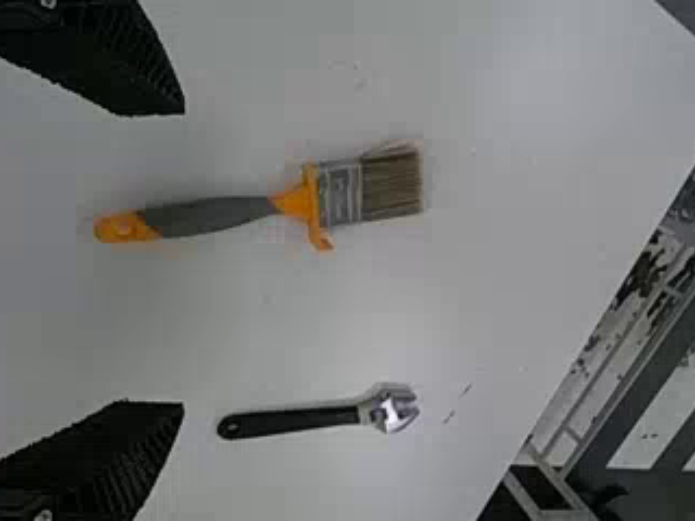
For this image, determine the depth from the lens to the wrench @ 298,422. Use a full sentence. From where the picture was taken, the wrench @ 298,422 is about 42 cm away.
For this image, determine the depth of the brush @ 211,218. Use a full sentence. From where the picture was taken, the brush @ 211,218 is about 32 cm away.
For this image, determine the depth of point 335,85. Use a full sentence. From where the picture was taken, point 335,85 is about 32 cm away.
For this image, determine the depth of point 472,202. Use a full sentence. From where the picture was taken, point 472,202 is about 40 cm away.
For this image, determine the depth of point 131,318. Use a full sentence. From where the picture was taken, point 131,318 is about 34 cm away.
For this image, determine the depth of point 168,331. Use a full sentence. From where the picture was taken, point 168,331 is about 36 cm away.
